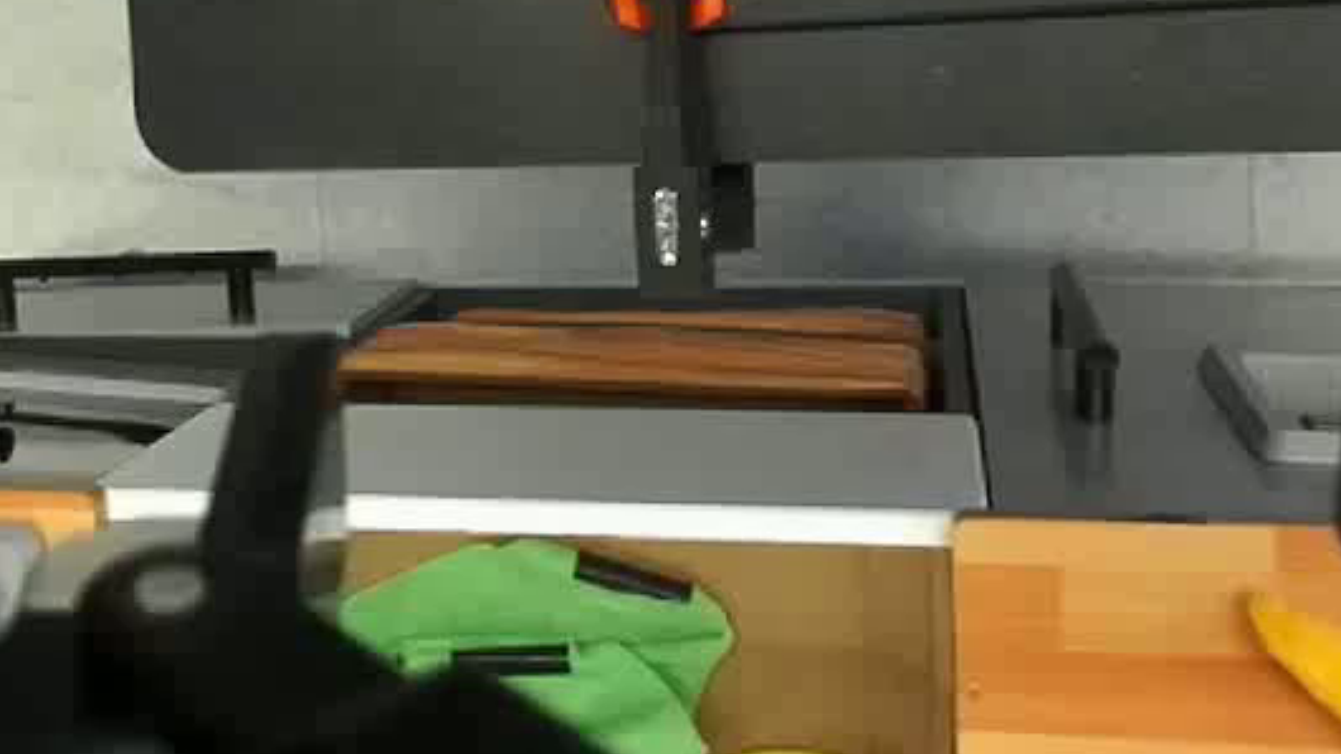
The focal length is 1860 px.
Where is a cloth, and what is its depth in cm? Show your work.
Pixel: (499, 595)
Edges: (412, 570), (702, 696)
Size in the image = sqrt((702 - 412)^2 + (696 - 570)^2) = 316 px
True size: about 13.4 cm
Distance from the camera = focal length * true size / size in the image = 1860 * 13.4 / 316 = 78.9 cm
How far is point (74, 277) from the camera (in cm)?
124.1
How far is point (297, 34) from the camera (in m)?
0.533
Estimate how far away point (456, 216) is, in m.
1.313
